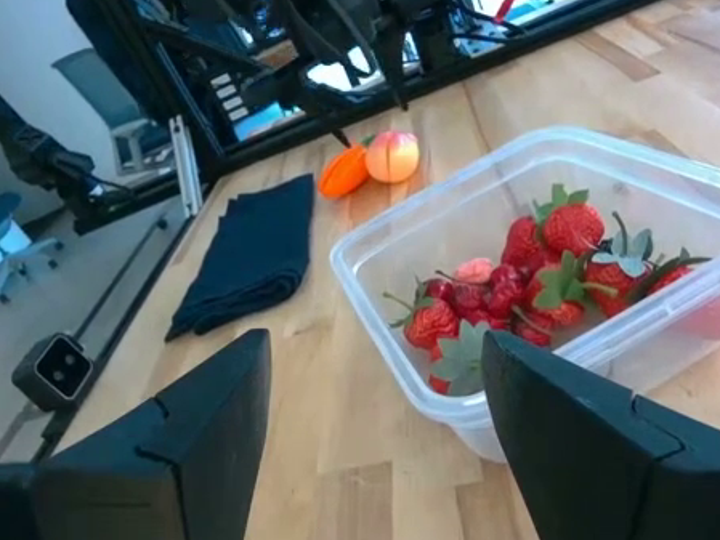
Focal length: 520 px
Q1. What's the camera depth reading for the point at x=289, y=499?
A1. 0.277 m

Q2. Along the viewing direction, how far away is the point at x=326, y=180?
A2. 0.544 m

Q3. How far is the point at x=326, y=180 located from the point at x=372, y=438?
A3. 0.320 m

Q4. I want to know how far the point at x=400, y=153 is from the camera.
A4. 0.507 m

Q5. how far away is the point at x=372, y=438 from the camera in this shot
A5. 0.287 m

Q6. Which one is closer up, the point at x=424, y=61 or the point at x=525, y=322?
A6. the point at x=525, y=322

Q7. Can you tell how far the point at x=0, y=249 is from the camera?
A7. 4.284 m

